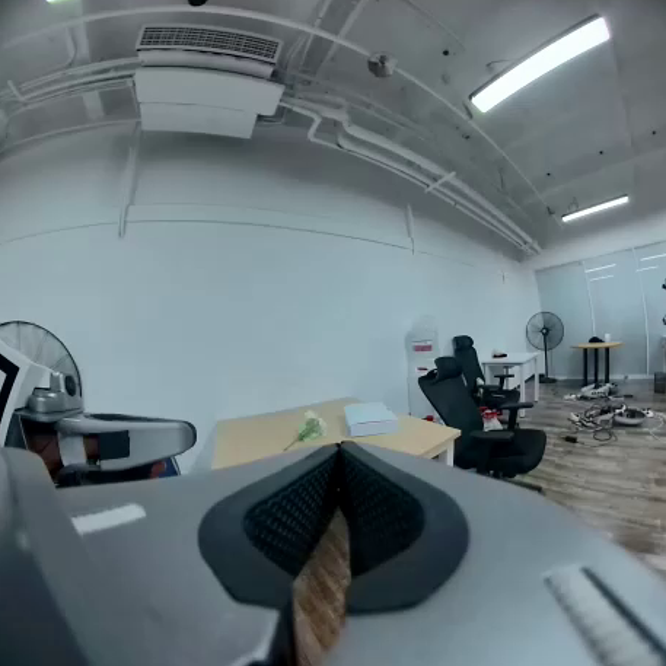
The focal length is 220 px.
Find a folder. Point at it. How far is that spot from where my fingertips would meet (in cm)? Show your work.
Where the fingertips would meet: at (328, 440), depth ≈ 10.7 cm
Folder: at (372, 421), depth ≈ 98.7 cm
Forward = object depth − fingertip depth = 98.7 − 10.7 = 88.0 cm
Right of the fingertips ≈ 14.8 cm
Down from the fingertips ≈ 34.3 cm
Total distance = √(forward² + right² + down²) = √(88.0² + 14.8² + 34.3²) = 95.6 cm
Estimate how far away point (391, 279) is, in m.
2.086
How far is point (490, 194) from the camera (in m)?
2.836
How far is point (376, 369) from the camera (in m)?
1.901
